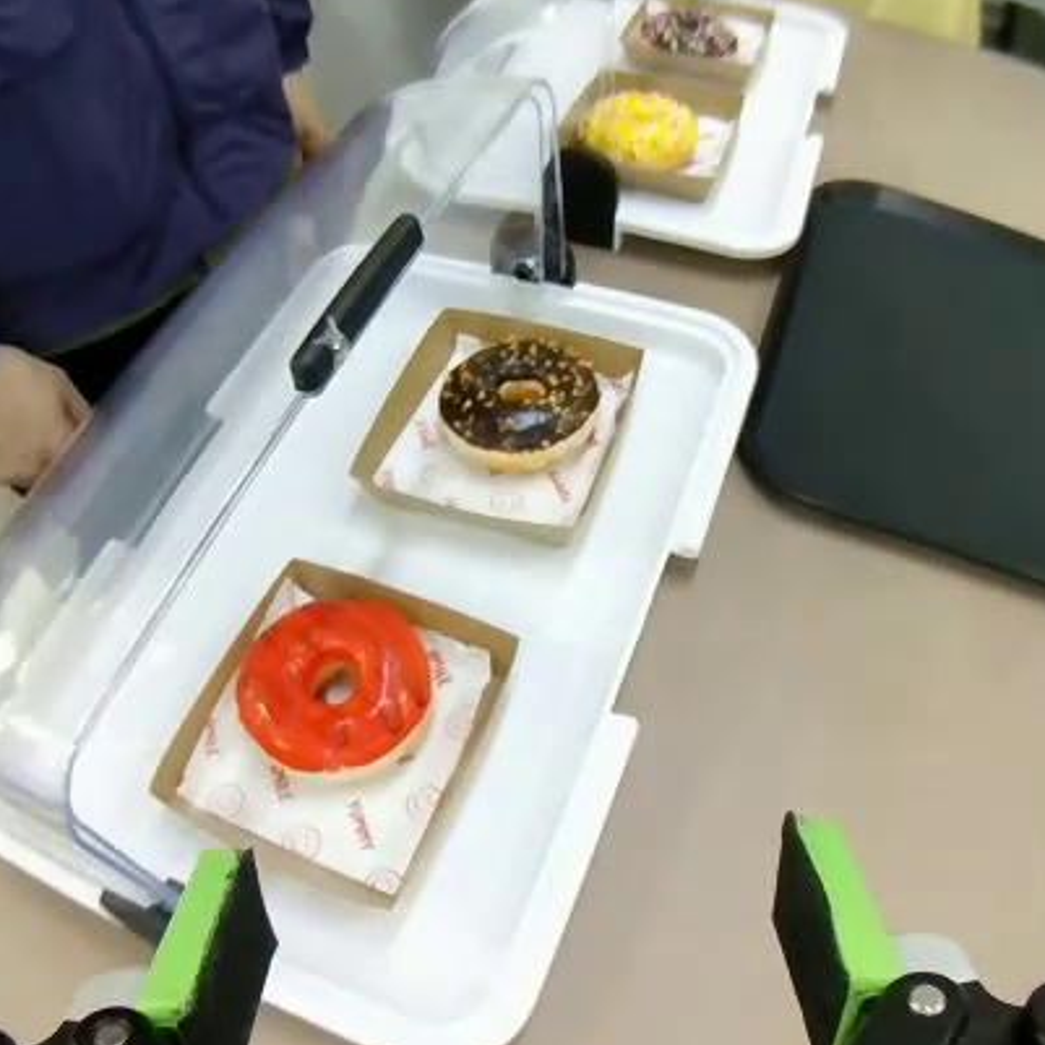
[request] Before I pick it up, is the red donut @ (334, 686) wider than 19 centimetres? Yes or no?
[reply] no
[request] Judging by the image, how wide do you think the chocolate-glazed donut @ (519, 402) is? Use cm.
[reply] 9.1 centimetres
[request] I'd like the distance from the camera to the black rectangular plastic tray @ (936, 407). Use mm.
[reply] 548 millimetres
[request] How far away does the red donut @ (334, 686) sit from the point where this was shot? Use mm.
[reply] 464 millimetres
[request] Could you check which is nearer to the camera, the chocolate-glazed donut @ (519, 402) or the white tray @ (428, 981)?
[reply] the white tray
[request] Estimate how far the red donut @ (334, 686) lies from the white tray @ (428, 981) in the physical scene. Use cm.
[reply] 15.1 centimetres
